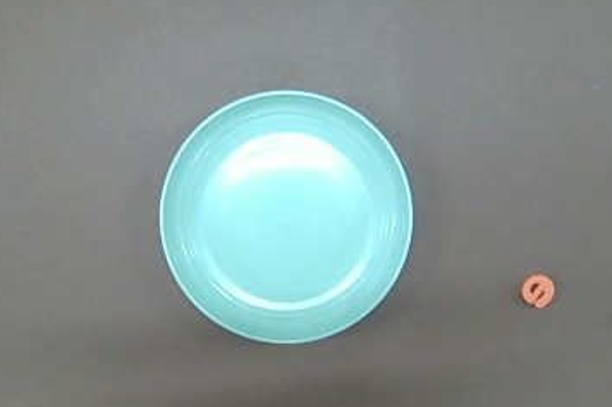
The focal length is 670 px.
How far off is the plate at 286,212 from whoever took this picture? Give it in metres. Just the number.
0.539

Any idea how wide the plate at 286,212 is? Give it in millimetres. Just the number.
196

